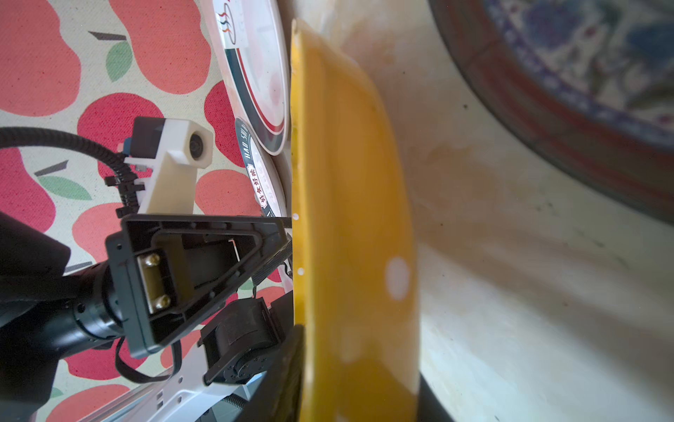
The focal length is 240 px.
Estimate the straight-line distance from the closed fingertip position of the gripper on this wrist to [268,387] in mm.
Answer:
37

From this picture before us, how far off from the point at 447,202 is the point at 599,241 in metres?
0.046

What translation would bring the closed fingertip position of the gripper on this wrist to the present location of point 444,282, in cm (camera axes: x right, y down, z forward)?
(5.4, -1.2, 2.6)

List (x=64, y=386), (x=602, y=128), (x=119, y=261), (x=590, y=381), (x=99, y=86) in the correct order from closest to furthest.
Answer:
(x=602, y=128) → (x=590, y=381) → (x=119, y=261) → (x=99, y=86) → (x=64, y=386)

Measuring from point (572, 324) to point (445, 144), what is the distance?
0.070 metres

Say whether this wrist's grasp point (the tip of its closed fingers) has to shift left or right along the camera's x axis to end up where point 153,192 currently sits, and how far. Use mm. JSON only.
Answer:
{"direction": "left", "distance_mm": 131}

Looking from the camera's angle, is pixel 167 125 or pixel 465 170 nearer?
pixel 465 170

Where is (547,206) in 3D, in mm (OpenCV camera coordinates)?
(63, 2, 71)

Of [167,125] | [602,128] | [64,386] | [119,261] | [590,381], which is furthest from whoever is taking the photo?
[64,386]

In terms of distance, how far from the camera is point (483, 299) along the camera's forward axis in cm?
10.3

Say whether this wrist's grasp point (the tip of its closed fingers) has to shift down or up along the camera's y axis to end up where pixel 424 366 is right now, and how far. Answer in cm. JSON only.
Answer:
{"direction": "down", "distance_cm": 5.7}

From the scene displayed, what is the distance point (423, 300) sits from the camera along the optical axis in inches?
5.52

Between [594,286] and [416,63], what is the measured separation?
89 millimetres

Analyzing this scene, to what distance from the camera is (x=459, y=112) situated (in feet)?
0.276

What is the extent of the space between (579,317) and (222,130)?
59.0cm

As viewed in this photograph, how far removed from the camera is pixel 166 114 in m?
0.464

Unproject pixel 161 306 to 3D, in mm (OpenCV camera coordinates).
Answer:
(-90, 50, 118)

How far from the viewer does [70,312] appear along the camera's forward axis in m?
0.156

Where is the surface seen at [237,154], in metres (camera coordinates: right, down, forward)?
(-0.244, -0.103, 0.552)

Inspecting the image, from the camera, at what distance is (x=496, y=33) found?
2.30 inches

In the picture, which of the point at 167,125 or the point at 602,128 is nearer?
the point at 602,128

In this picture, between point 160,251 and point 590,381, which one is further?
point 160,251

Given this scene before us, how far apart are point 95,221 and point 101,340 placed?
0.413 metres

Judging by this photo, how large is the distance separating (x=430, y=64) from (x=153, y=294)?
16.1 centimetres

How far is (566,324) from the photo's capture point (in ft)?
0.255

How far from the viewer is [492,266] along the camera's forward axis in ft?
0.308

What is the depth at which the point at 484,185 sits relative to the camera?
8.5 cm
